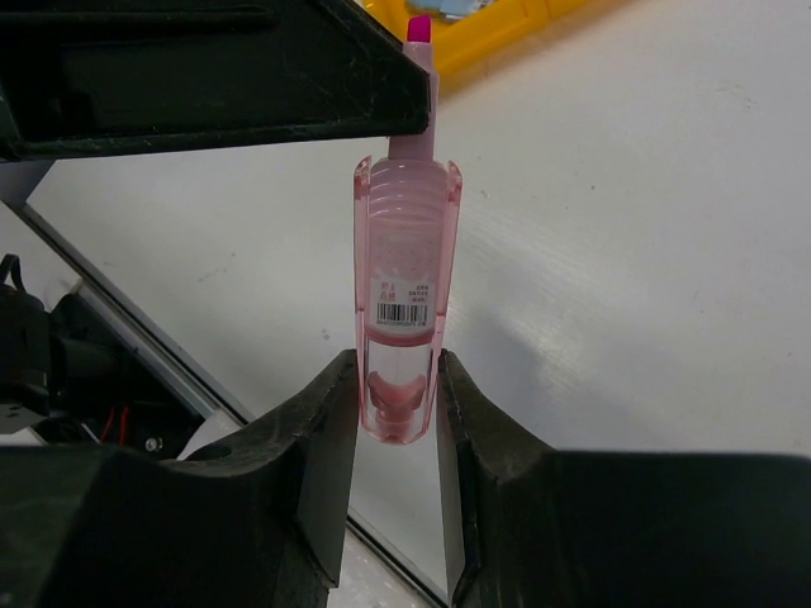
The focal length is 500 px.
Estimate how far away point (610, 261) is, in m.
0.334
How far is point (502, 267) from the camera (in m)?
0.354
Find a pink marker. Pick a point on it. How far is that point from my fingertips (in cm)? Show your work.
Where the fingertips would meet: pixel (397, 364), depth ≈ 14.9 cm
Pink marker: pixel (407, 195), depth ≈ 12.3 cm
Ahead = object depth − fingertip depth = 12.3 − 14.9 = -2.6 cm
Right of the fingertips ≈ 0.4 cm
Down from the fingertips ≈ -4.5 cm
Distance = √(ahead² + right² + down²) = √((-2.6)² + 0.4² + (-4.5)²) = 5.2 cm
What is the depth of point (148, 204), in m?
0.472
